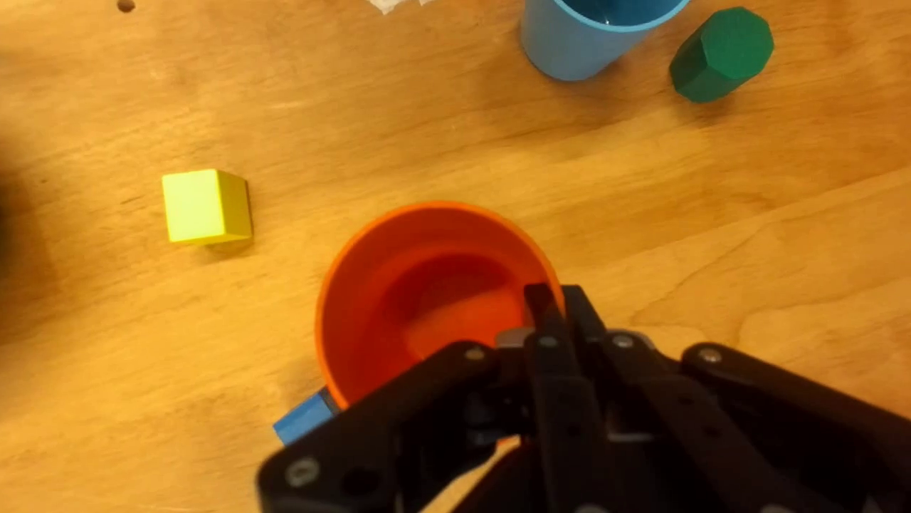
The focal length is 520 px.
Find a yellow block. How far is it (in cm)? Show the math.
Pixel: (207, 207)
Edges: (202, 170), (211, 243)
Size in the image = √((211 − 202)² + (243 − 170)²) = 74 px
Real size ≈ 3.7 cm
Distance from the camera = focal length × real size / size in the image = 520 × 3.7 / 74 = 26.0 cm
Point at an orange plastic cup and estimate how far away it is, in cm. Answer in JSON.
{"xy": [428, 276], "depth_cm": 21.1}
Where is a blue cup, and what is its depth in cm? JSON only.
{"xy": [580, 33], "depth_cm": 23.3}
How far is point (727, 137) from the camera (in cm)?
31.2
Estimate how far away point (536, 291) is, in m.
0.162
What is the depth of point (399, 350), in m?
0.209
